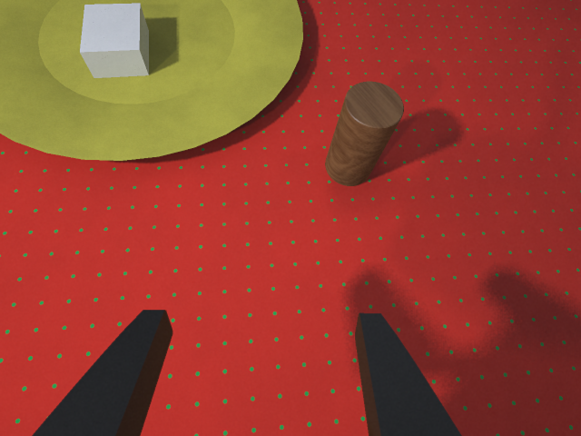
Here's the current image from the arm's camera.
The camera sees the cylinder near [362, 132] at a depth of 188mm.
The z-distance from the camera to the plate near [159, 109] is 244mm.
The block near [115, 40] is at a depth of 241mm.
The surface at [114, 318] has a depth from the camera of 193mm.
